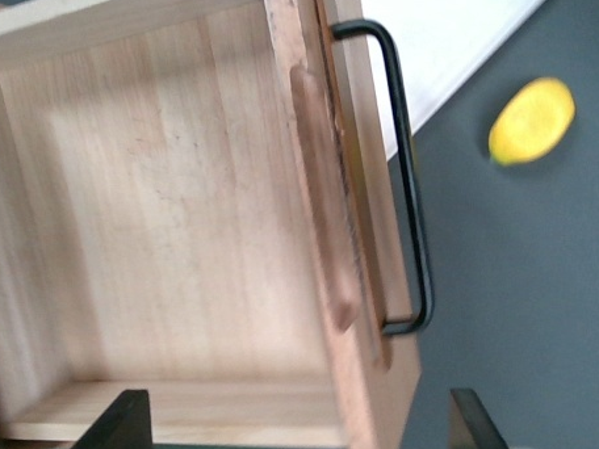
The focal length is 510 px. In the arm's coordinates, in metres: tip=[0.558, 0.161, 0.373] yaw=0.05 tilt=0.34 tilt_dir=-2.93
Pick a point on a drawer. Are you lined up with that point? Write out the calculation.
Drawer: at (151, 142)
Going straight down, the gripper lands at: (378, 291)
Offset right in the image: about -0.173 m
Offset up in the image: about 0.076 m
Image right, in the arm's axes = (cos(yaw), sin(yaw)) = (cos(0.05), sin(0.05)) = (0.999, 0.050)
Image up, in the arm's axes = (-sin(yaw), cos(yaw)) = (-0.050, 0.999)
Move = offset right * image right + offset up * image up = -0.173 * (0.999, 0.050) + 0.076 * (-0.050, 0.999) = (-0.177, 0.067) m
New position = tip + move = (0.558, 0.161) + (-0.177, 0.067) = (0.381, 0.228) m
Distance to move = sqrt((-0.177)^2 + 0.067^2) = 0.189 m
Lined up (within 0.02 m)? 0.189 >= 0.02, so no
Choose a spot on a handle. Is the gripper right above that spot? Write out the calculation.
Handle: at (343, 30)
Going straight down, the gripper lands at: (378, 291)
Offset right in the image: about -0.020 m
Offset up in the image: about 0.129 m
Image right, in the arm's axes = (cos(yaw), sin(yaw)) = (cos(0.05), sin(0.05)) = (0.999, 0.050)
Image up, in the arm's axes = (-sin(yaw), cos(yaw)) = (-0.050, 0.999)
Move = offset right * image right + offset up * image up = -0.020 * (0.999, 0.050) + 0.129 * (-0.050, 0.999) = (-0.026, 0.128) m
New position = tip + move = (0.558, 0.161) + (-0.026, 0.128) = (0.532, 0.289) m
Distance to move = sqrt((-0.026)^2 + 0.128^2) = 0.131 m
Lined up (within 0.02 m)? 0.131 >= 0.02, so no
